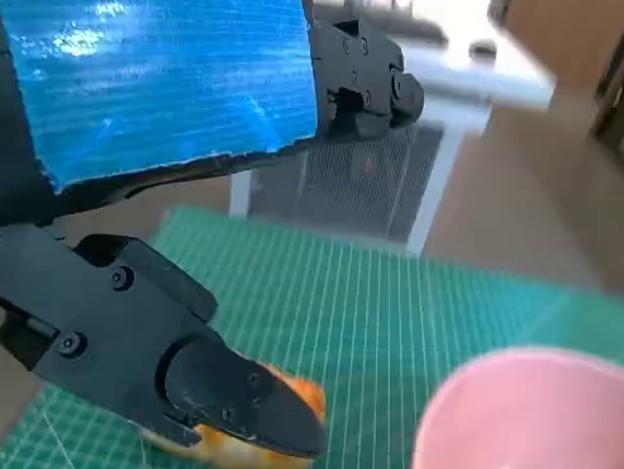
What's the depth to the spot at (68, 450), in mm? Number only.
281
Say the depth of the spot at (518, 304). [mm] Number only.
458
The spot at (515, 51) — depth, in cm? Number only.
117
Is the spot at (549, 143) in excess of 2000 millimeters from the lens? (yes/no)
Yes.
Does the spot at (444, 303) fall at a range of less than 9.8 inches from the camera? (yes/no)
No.
